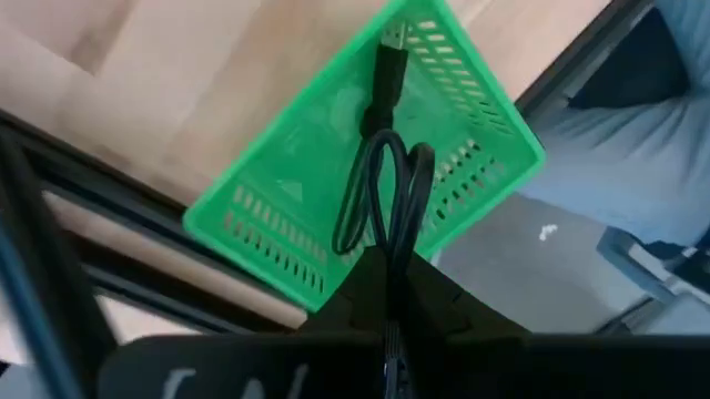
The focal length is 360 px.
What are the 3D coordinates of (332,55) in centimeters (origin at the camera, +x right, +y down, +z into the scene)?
(-1.5, -8.3, 20.3)

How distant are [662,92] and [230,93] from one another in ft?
2.060

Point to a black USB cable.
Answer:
(382, 190)

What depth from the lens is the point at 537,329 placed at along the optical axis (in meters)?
1.771

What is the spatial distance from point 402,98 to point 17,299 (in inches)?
7.95

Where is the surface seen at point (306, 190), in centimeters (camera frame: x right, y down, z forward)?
(-3.4, -0.8, 23.6)

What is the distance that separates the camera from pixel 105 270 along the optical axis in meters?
0.220

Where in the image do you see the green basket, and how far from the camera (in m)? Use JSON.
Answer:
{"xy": [277, 176], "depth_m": 0.226}

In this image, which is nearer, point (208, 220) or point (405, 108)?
point (208, 220)

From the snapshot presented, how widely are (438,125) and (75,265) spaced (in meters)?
0.200

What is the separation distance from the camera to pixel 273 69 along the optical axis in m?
0.201

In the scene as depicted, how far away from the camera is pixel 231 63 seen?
195 millimetres

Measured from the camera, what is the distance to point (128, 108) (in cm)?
19.5

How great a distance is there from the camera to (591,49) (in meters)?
0.221

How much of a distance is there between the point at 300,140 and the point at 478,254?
1.327 meters

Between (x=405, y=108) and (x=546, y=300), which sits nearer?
(x=405, y=108)

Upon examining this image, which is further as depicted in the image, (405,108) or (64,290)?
(405,108)

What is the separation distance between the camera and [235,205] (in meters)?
0.203

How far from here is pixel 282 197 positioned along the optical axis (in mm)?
233
